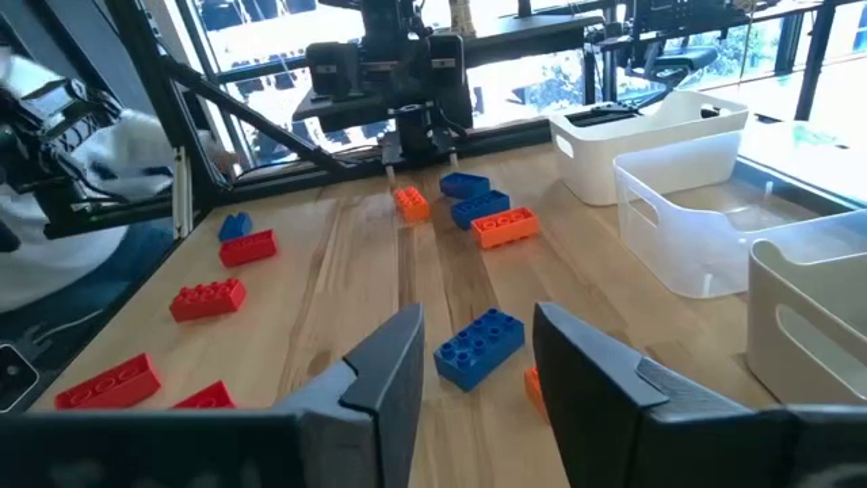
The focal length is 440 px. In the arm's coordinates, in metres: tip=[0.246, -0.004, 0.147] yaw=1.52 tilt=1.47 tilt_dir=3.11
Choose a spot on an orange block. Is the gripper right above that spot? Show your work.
Orange block: pixel (507, 225)
Spot straight below the gripper: below the picture
Error right in the picture ≈ 0.033 m
Error up in the picture ≈ 0.332 m
Picture right, in the arm's axes = (cos(yaw), sin(yaw)) = (cos(1.52), sin(1.52)) = (0.051, 0.999)
Picture up, in the arm's axes = (-sin(yaw), cos(yaw)) = (-0.999, 0.051)
Move = error right × picture right + error up × picture up = 0.033 × (0.051, 0.999) + 0.332 × (-0.999, 0.051) = (-0.330, 0.050) m
New position = tip + move = (0.246, -0.004) + (-0.330, 0.050) = (-0.084, 0.046) m
Distance to move = √((-0.330)² + 0.050²) = 0.334 m
Lined up (within 0.02 m)? 0.334 ≥ 0.02, so no
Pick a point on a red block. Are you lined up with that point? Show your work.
Red block: pixel (214, 298)
Spot straight below the gripper: below the picture
Error right in the picture ≈ -0.263 m
Error up in the picture ≈ 0.270 m
Picture right, in the arm's axes = (cos(yaw), sin(yaw)) = (cos(1.52), sin(1.52)) = (0.051, 0.999)
Picture up, in the arm's axes = (-sin(yaw), cos(yaw)) = (-0.999, 0.051)
Move = error right × picture right + error up × picture up = -0.263 × (0.051, 0.999) + 0.270 × (-0.999, 0.051) = (-0.283, -0.249) m
New position = tip + move = (0.246, -0.004) + (-0.283, -0.249) = (-0.037, -0.253) m
Distance to move = √((-0.283)² + (-0.249)²) = 0.377 m
Lined up (within 0.02 m)? 0.377 ≥ 0.02, so no
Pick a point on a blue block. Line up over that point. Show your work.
Blue block: pixel (485, 343)
Spot straight below the gripper: below the picture
Error right in the picture ≈ -0.004 m
Error up in the picture ≈ 0.155 m
Picture right, in the arm's axes = (cos(yaw), sin(yaw)) = (cos(1.52), sin(1.52)) = (0.051, 0.999)
Picture up, in the arm's axes = (-sin(yaw), cos(yaw)) = (-0.999, 0.051)
Move = error right × picture right + error up × picture up = -0.004 × (0.051, 0.999) + 0.155 × (-0.999, 0.051) = (-0.155, 0.004) m
New position = tip + move = (0.246, -0.004) + (-0.155, 0.004) = (0.091, 0.000) m
Distance to move = √((-0.155)² + 0.004²) = 0.155 m
Lined up before the move (within 0.02 m)? 0.155 ≥ 0.02, so no
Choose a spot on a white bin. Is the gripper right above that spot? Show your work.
White bin: pixel (591, 147)
Spot straight below the gripper: below the picture
Error right in the picture ≈ 0.137 m
Error up in the picture ≈ 0.383 m
Picture right, in the arm's axes = (cos(yaw), sin(yaw)) = (cos(1.52), sin(1.52)) = (0.051, 0.999)
Picture up, in the arm's axes = (-sin(yaw), cos(yaw)) = (-0.999, 0.051)
Move = error right × picture right + error up × picture up = 0.137 × (0.051, 0.999) + 0.383 × (-0.999, 0.051) = (-0.376, 0.156) m
New position = tip + move = (0.246, -0.004) + (-0.376, 0.156) = (-0.130, 0.152) m
Distance to move = √((-0.376)² + 0.156²) = 0.407 m
Lined up (within 0.02 m)? 0.407 ≥ 0.02, so no
